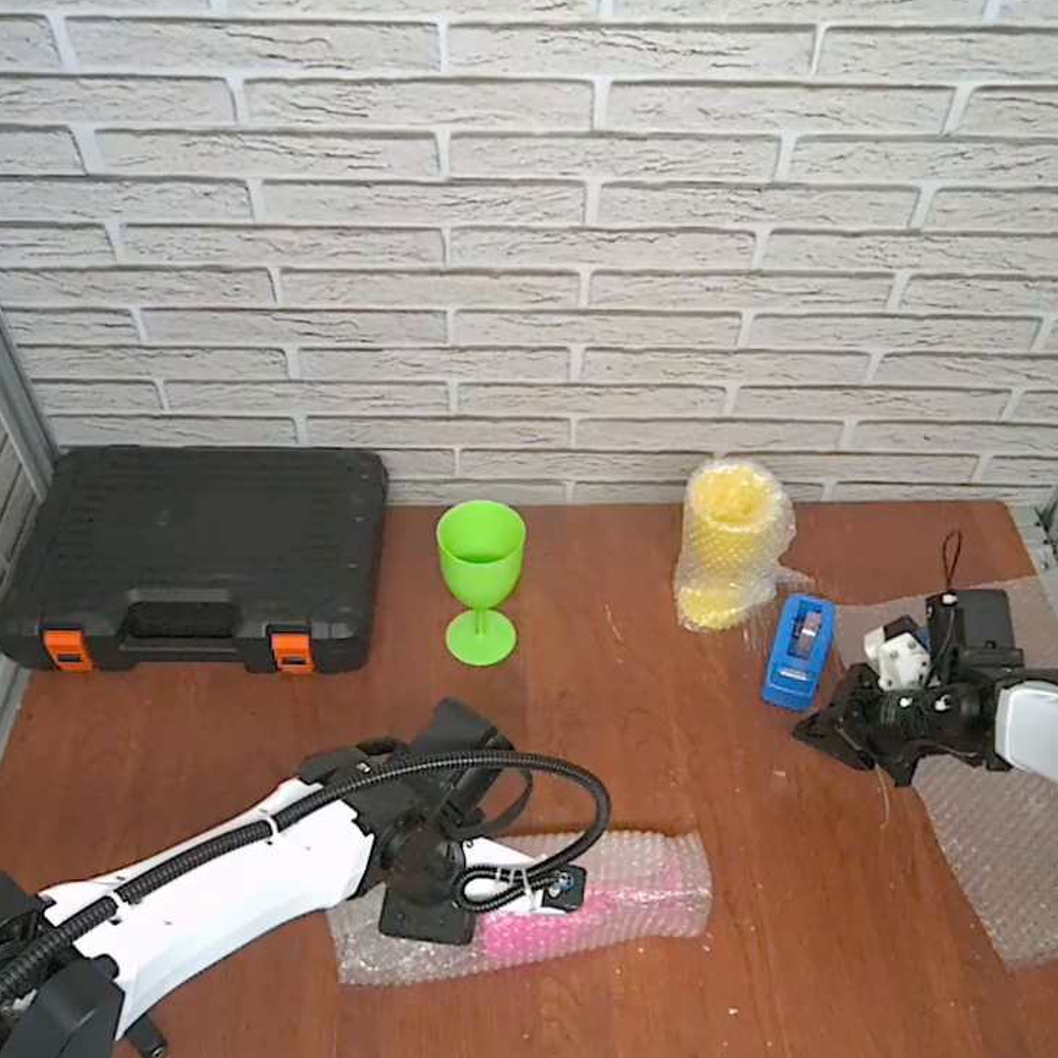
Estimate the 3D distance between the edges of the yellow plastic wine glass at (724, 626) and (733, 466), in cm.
17.4
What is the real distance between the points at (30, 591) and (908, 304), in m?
0.93
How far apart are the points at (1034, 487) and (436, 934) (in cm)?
92.0
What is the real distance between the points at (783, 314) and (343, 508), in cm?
50.3
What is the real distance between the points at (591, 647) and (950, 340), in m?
0.49
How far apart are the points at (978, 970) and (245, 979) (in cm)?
62.6
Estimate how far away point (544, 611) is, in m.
1.14
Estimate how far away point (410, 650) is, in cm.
110.4
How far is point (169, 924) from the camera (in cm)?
48.8
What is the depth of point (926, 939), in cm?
91.1
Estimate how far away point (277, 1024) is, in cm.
85.9
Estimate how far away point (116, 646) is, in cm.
103.2
